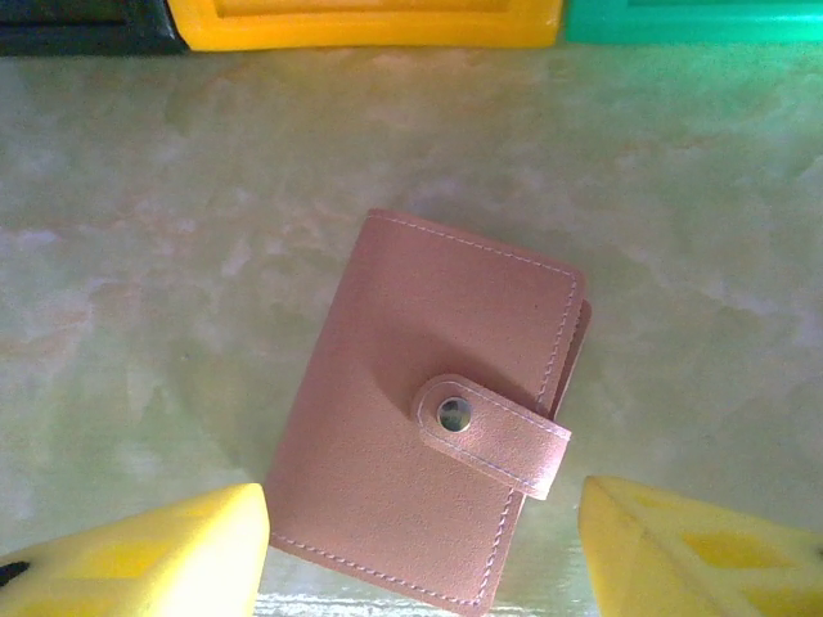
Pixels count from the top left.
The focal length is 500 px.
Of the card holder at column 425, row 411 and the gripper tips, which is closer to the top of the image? The card holder at column 425, row 411
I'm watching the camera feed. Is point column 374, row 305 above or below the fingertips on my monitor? Above
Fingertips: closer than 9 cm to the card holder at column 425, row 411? Yes
